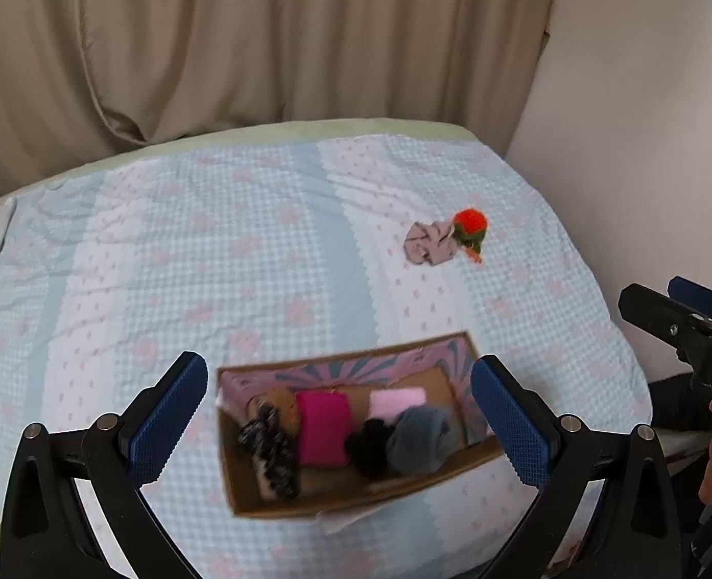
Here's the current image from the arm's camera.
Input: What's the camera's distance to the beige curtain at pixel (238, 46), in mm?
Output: 568mm
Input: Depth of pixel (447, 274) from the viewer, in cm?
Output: 60.1cm
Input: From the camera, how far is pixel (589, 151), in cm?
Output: 67.6cm
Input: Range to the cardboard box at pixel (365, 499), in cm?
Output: 28.2cm
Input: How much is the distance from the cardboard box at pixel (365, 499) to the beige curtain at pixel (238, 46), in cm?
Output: 92.3cm
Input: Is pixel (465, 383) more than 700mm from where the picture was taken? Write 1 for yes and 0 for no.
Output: 0
